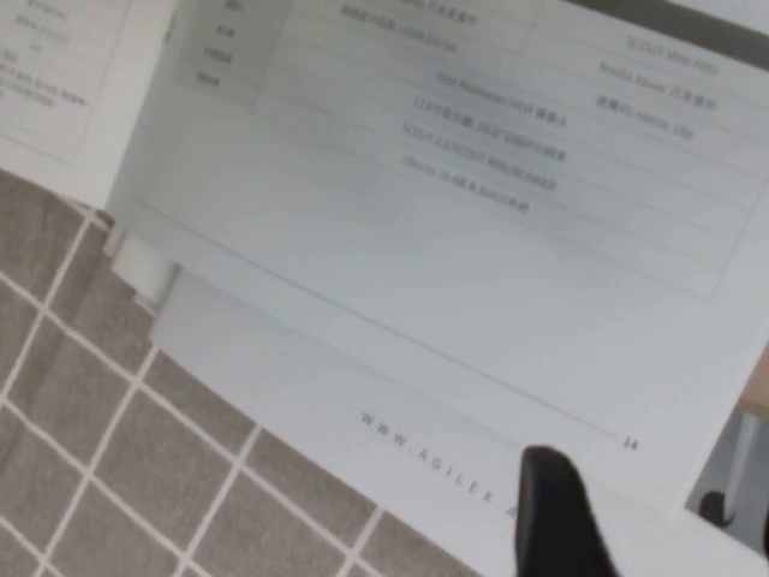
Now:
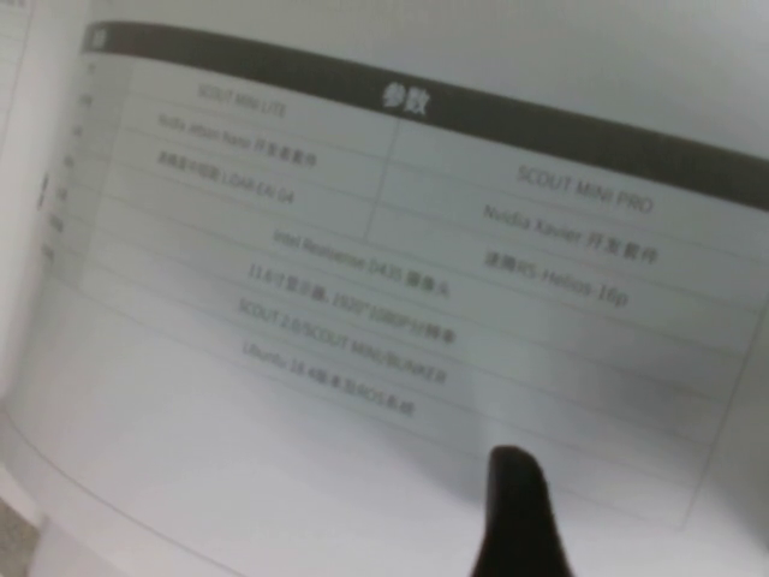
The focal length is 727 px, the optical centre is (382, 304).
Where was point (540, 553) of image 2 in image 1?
on the gripper
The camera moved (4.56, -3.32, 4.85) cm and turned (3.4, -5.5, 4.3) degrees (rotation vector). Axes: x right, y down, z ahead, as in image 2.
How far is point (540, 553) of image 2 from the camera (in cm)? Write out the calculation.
Match in image 1: it moves with the camera, so can't triangulate
Estimated depth ≈ 8.6 cm
